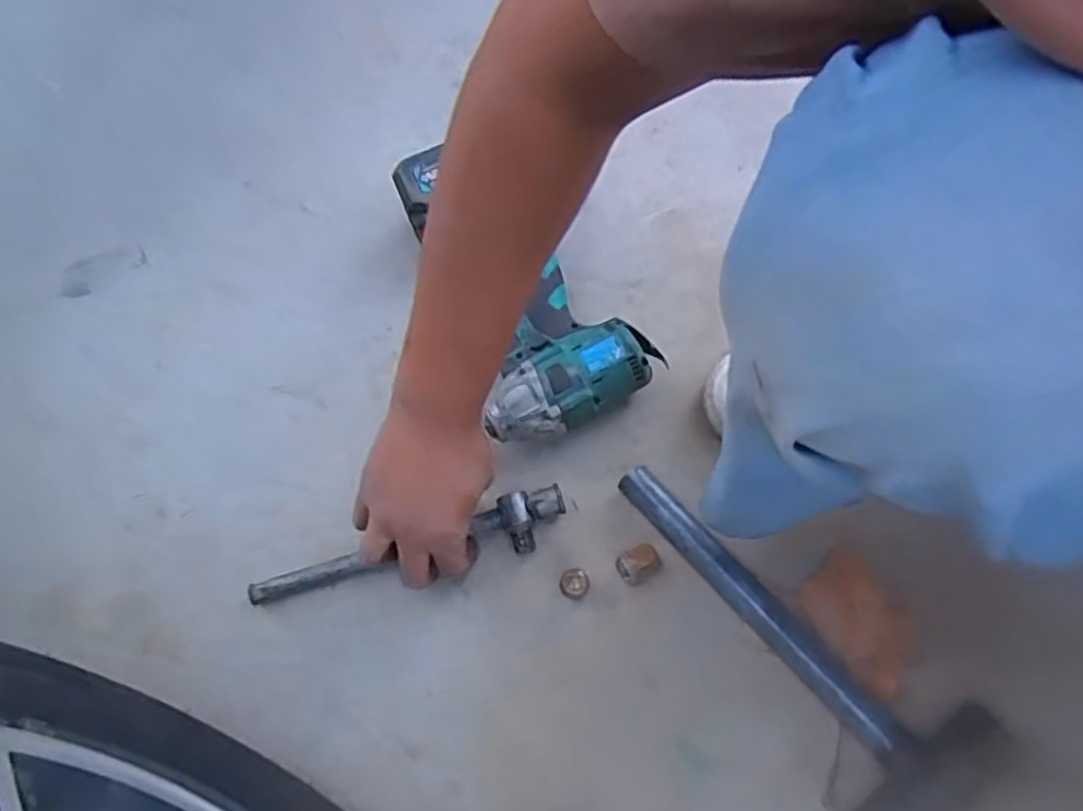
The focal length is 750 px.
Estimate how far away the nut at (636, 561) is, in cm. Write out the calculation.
Opposite edges: (619, 574), (658, 554)
Actual span ~ 3.3 cm
Span in the image = sqrt((658 - 619)**2 + (574 - 554)**2) = 44 px
Distance = focal length * actual span / span in the image = 750 * 3.3 / 44 = 56.2 cm
